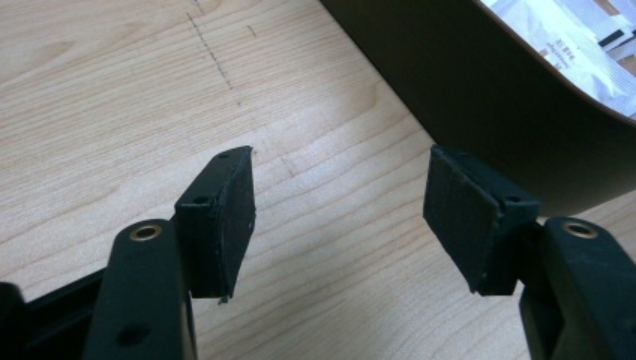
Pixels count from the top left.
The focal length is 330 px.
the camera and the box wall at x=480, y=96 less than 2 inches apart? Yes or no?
No.
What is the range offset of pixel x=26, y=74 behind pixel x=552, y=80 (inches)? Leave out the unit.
2.4
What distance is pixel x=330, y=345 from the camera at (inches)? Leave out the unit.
4.6
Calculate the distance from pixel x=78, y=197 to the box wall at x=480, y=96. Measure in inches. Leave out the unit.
6.6
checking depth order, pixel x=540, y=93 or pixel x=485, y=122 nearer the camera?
pixel x=540, y=93
